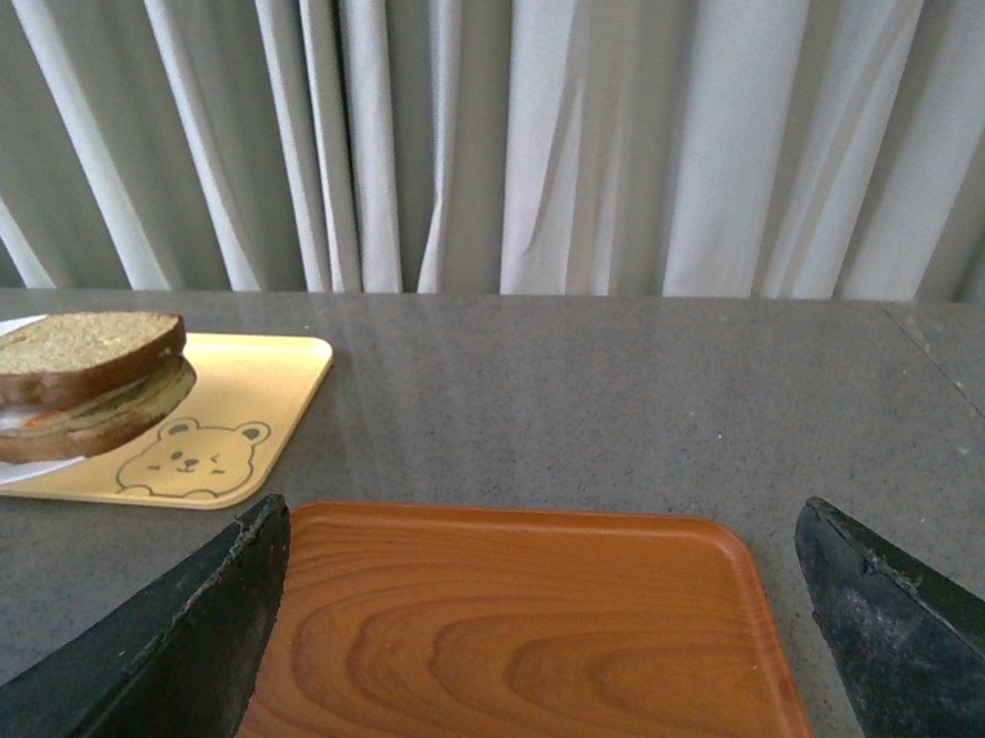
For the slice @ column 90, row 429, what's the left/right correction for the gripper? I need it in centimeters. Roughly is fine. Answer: 26 cm left
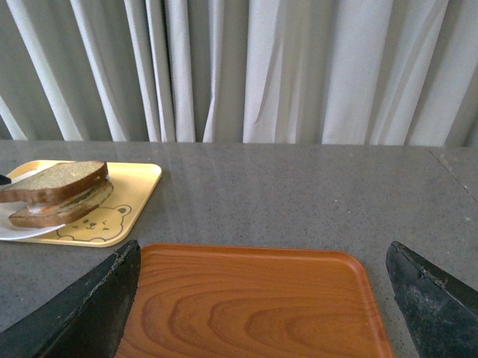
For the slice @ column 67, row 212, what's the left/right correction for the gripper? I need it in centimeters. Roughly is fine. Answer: 26 cm left
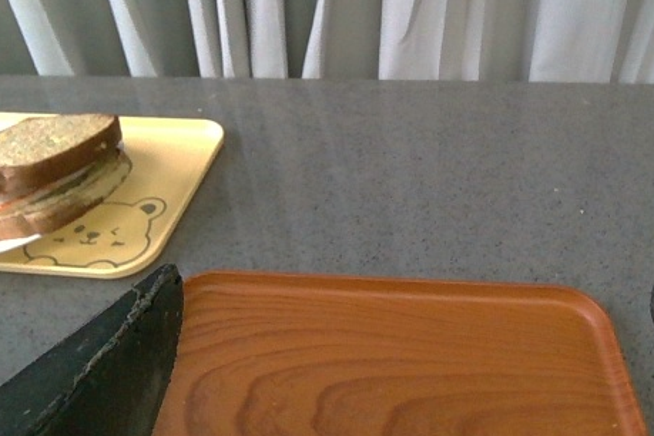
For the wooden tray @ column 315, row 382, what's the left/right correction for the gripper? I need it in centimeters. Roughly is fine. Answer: 4 cm left
